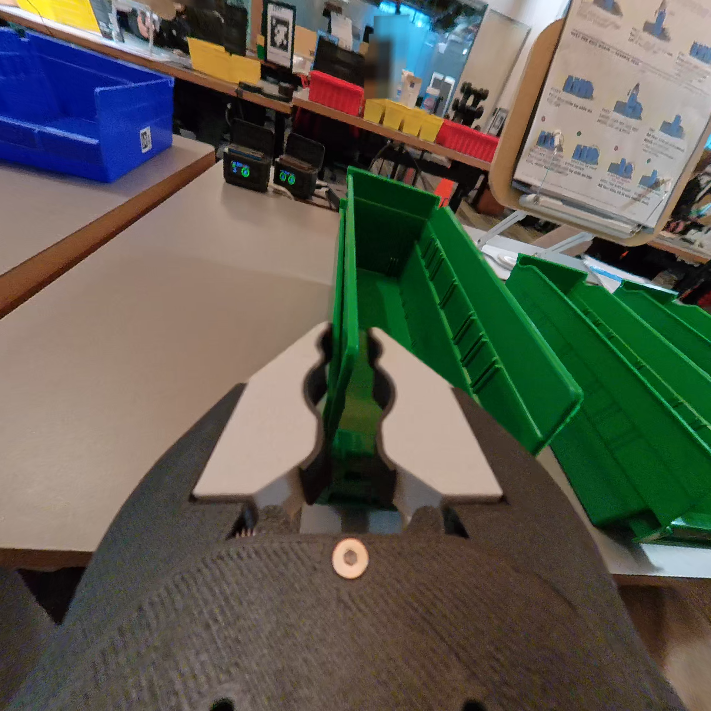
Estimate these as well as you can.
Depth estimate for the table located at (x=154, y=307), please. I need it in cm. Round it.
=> 28 cm
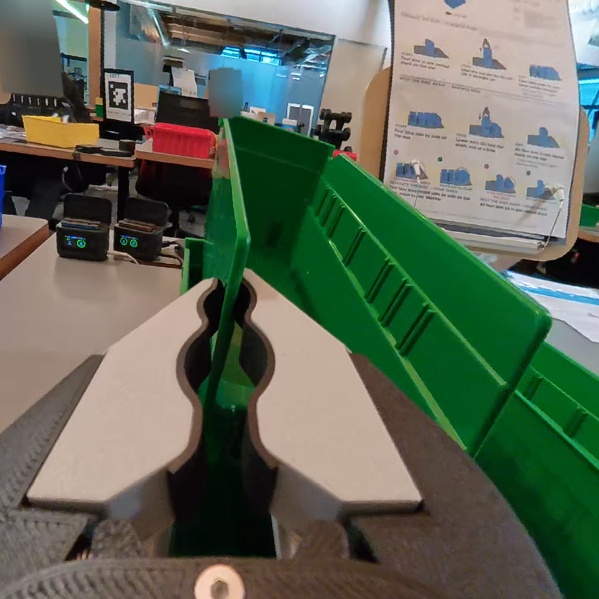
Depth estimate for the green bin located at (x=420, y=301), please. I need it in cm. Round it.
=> 20 cm
